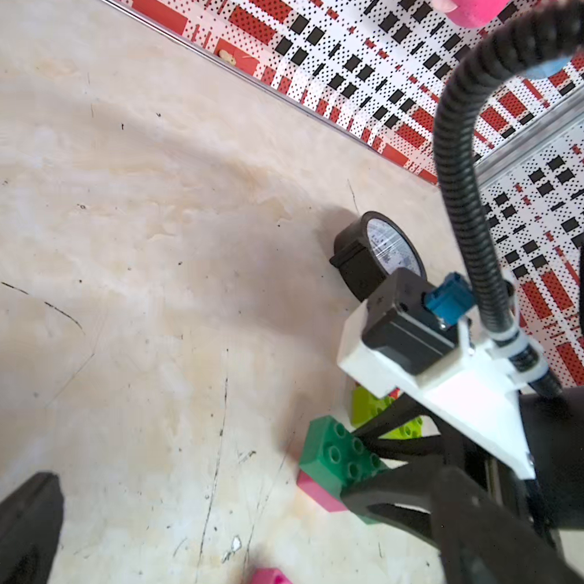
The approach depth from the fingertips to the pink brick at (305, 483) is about 108 millimetres.
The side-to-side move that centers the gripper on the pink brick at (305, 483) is 41 millimetres right.
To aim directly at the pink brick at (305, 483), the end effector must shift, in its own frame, down.
